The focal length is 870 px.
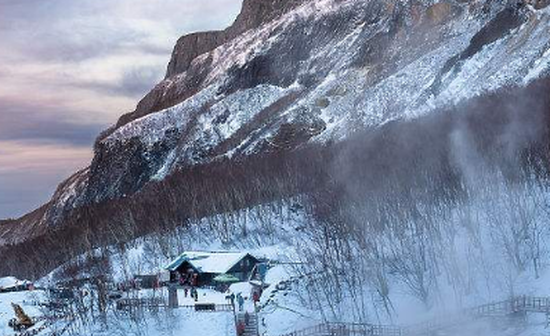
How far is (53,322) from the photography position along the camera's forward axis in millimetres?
73850

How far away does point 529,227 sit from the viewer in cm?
7775

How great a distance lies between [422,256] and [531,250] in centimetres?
893

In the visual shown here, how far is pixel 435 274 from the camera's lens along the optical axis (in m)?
75.3

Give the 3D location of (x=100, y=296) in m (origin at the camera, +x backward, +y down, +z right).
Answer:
(-73.59, 11.16, -15.17)

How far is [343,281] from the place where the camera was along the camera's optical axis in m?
78.2

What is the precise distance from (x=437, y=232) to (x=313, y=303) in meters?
13.6

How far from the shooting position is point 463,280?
7392 centimetres

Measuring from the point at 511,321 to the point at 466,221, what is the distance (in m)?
18.4

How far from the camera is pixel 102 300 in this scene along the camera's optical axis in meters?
72.2

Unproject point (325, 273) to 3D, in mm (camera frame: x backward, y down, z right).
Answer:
(-78059, 9492, 4482)

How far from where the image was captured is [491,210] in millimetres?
81069

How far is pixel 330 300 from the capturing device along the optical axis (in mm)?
74049

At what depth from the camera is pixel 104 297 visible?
74.0 meters

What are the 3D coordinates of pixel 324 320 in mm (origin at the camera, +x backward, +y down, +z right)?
(-69384, 12232, 3901)
